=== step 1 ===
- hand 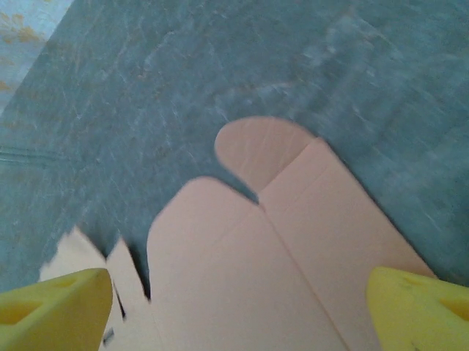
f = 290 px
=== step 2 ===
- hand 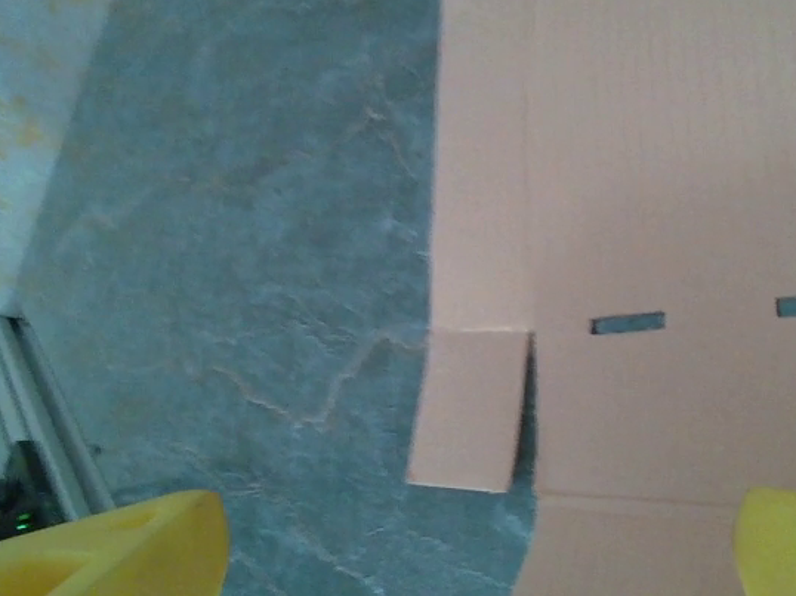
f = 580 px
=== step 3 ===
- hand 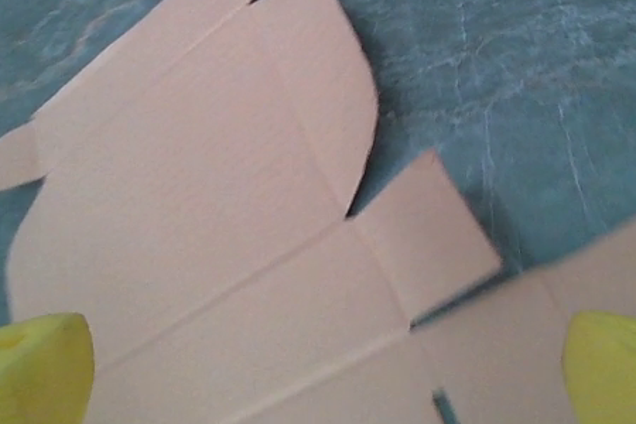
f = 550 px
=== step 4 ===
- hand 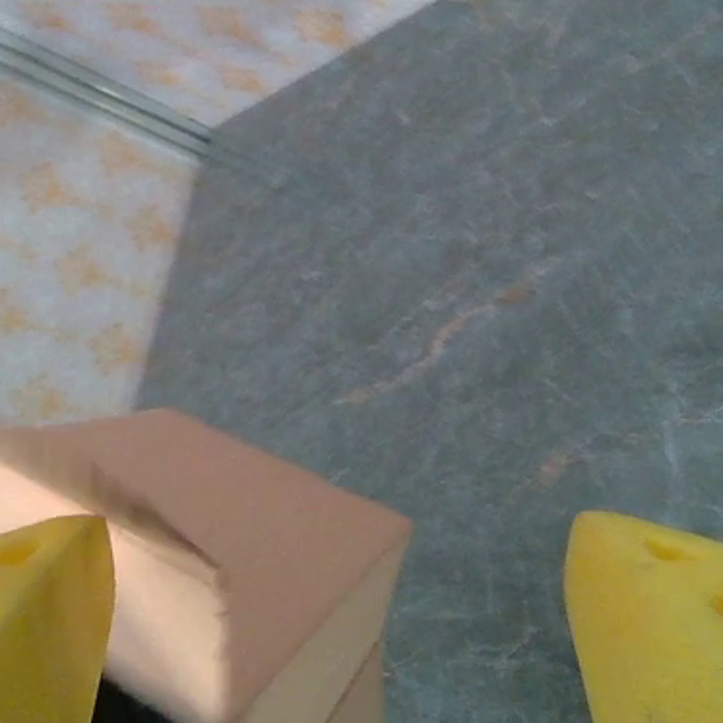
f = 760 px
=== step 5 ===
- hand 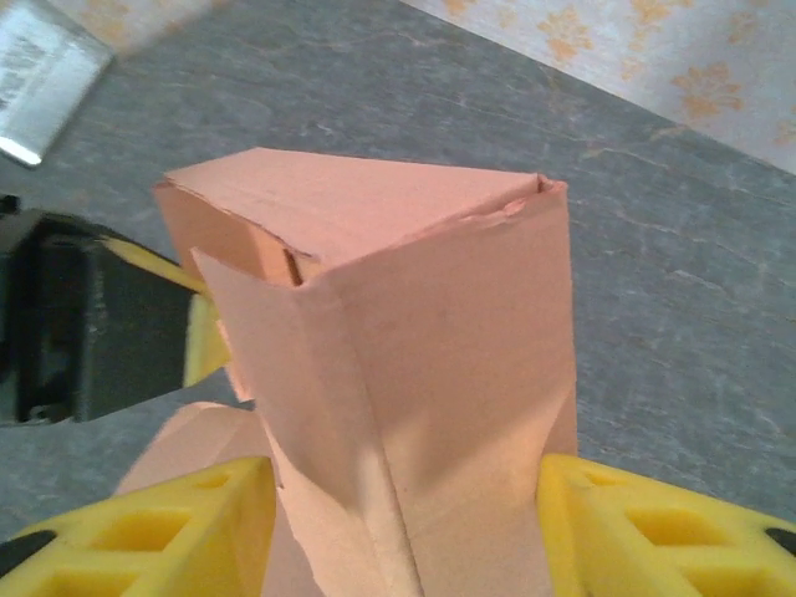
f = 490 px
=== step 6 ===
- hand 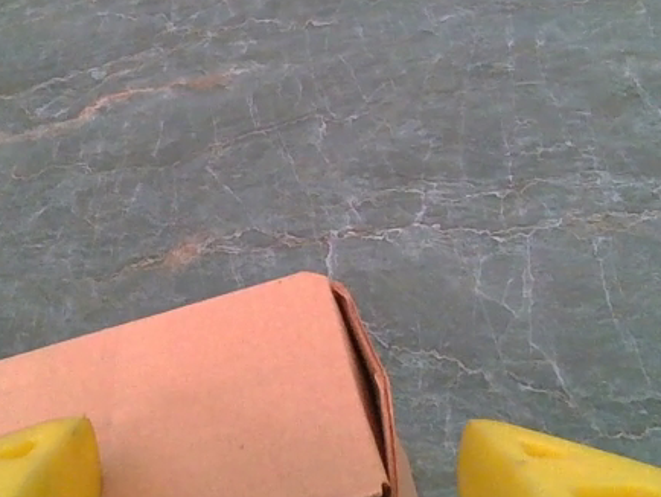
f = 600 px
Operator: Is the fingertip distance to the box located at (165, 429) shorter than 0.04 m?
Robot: yep
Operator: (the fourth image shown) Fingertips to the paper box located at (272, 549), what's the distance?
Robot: 0.118 m
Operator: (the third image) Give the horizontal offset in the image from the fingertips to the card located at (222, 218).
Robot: left: 0.040 m
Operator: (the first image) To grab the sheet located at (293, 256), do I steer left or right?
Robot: right
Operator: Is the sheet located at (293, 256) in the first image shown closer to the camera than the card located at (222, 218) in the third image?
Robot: yep
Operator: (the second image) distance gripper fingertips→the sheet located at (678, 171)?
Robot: 0.100 m
